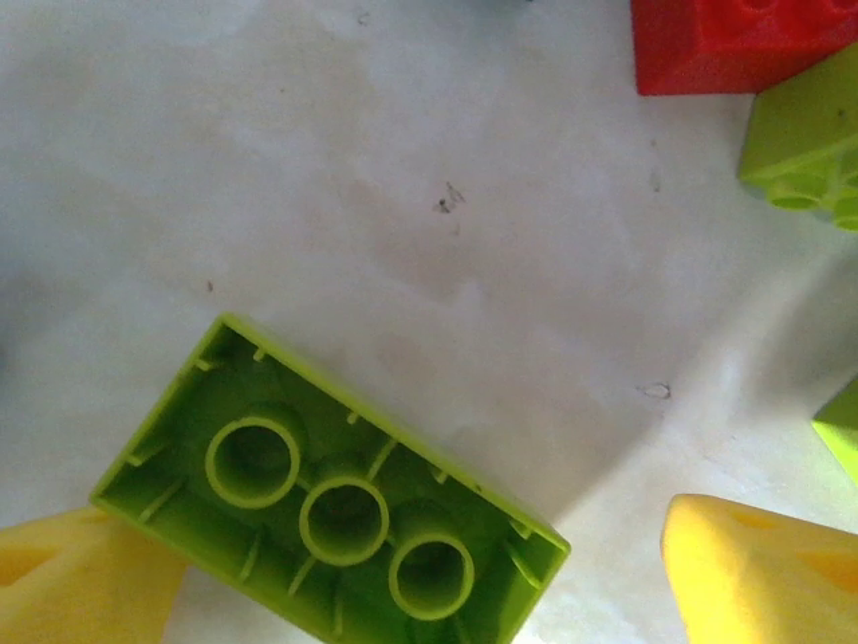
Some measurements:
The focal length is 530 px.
Give me the side offset to the upturned lime brick at column 337, row 510, measured from the fingertips. Use millimeters. No need to be exact. Tell me briefly.
Best guess: 15 mm to the left.

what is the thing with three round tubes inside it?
it's a green toy building brick seen from its hollow underside.

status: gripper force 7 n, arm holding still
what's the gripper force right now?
it's 7 n

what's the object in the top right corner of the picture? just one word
brick

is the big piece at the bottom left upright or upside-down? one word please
upside-down

